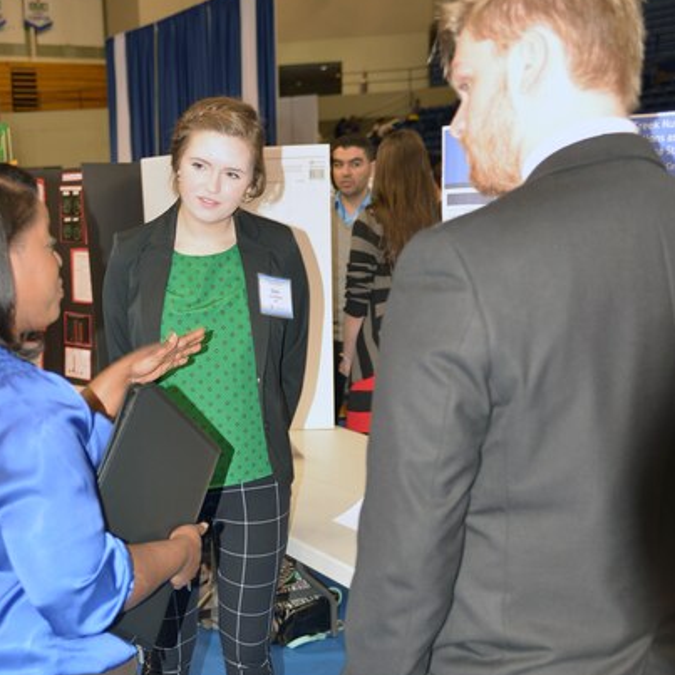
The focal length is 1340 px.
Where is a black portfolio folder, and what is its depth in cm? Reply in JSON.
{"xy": [154, 488], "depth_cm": 246.4}
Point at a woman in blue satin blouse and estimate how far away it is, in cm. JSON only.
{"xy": [29, 585], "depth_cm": 209.7}
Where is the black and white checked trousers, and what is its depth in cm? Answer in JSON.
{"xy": [237, 615], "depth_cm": 338.1}
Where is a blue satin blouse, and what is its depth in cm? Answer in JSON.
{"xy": [10, 523], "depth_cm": 206.4}
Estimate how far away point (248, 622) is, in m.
3.383
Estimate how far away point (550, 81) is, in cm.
179.2
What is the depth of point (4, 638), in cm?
220.8
